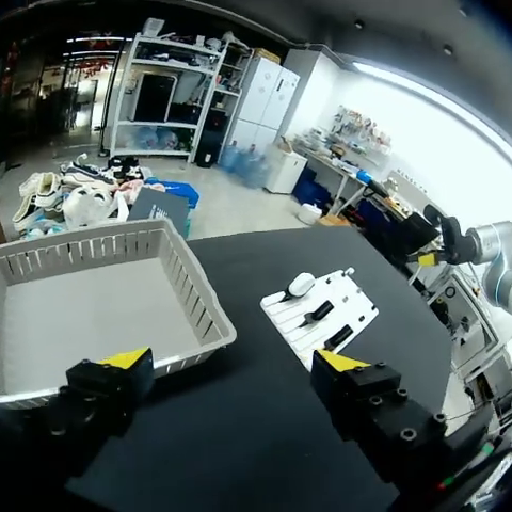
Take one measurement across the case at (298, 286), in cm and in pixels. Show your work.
True size ≈ 5.4 cm
Edges: (290, 295), (312, 274)
Size in the image = √((312 − 290)² + (295 − 274)²) = 30 px
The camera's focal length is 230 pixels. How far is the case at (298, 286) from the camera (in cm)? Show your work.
Distance = focal length × true size ÷ size in the image = 230 × 5.4 ÷ 30 = 41.4 cm
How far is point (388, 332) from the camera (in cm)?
44.9
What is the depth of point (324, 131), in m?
3.16
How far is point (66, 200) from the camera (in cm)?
63.0
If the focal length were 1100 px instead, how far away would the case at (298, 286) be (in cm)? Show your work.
Distance = focal length × true size ÷ size in the image = 1100 × 5.4 ÷ 30 = 198.0 cm
